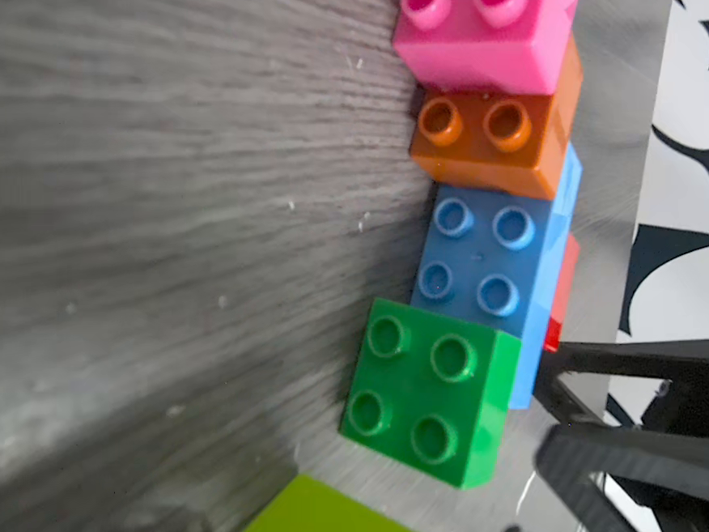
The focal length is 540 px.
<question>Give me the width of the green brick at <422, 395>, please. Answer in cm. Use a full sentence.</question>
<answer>The true width of the green brick at <422, 395> is 3.3 centimetres.</answer>
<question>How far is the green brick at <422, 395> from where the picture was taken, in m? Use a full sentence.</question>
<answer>In camera coordinates, the green brick at <422, 395> has a depth of 0.114 metres.</answer>
